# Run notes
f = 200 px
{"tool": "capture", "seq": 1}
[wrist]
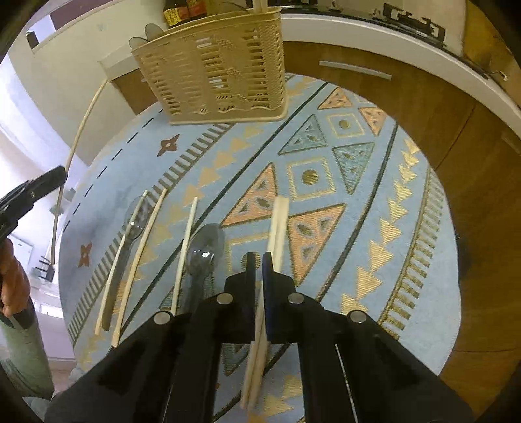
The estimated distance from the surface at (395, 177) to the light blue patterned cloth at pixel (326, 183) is 8.6cm.
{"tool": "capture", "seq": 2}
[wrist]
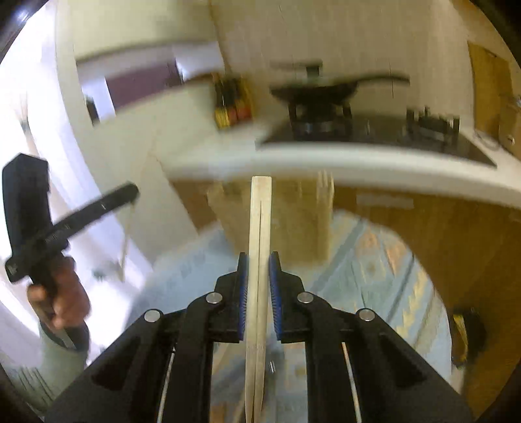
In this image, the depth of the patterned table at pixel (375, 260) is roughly 30.4cm.
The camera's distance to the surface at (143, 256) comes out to 61.7cm.
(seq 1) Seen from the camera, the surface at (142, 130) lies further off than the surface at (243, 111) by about 5.6cm.
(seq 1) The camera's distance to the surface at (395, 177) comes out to 18.5cm.
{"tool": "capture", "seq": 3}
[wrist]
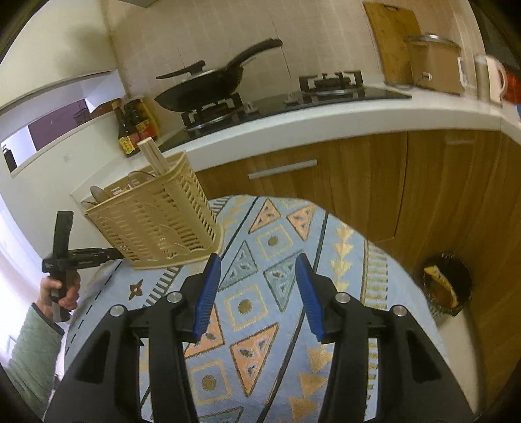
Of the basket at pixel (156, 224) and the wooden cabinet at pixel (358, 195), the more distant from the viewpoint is the wooden cabinet.
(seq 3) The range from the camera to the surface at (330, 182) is 42.7cm.
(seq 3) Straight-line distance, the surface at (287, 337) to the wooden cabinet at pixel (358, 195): 38.1cm.
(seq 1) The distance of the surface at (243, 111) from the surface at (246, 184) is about 10.7cm.
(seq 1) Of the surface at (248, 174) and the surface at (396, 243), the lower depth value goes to the surface at (396, 243).
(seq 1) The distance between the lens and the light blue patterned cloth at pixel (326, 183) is 19.4cm.
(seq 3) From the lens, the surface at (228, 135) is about 37.1cm away.
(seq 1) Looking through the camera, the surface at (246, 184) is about 20.6cm away.
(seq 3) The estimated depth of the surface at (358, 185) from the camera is 42.6cm.
